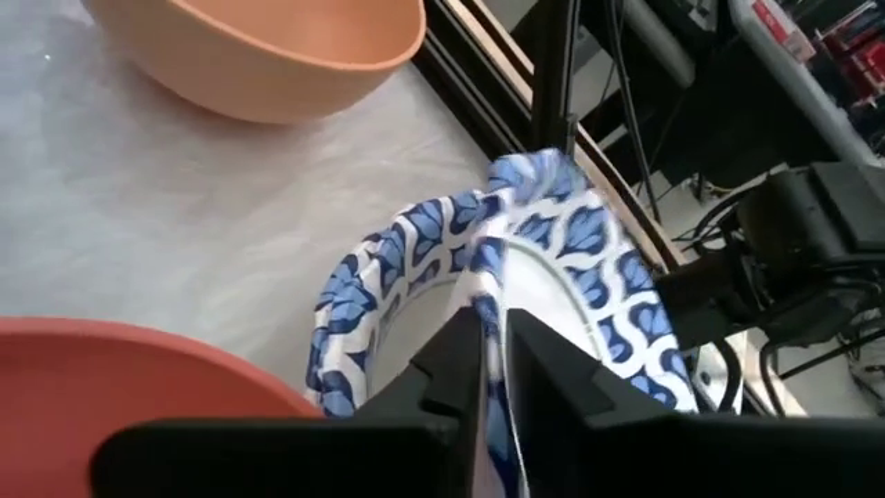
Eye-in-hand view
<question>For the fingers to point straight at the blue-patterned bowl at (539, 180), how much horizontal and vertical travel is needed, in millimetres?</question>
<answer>right: 20 mm, then up: 26 mm</answer>
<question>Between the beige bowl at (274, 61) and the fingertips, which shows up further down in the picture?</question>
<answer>the fingertips</answer>
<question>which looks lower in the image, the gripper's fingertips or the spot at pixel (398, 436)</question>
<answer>the spot at pixel (398, 436)</answer>
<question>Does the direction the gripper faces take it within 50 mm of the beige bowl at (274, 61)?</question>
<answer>no</answer>
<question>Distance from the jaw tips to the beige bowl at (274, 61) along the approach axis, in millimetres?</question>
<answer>71 mm</answer>
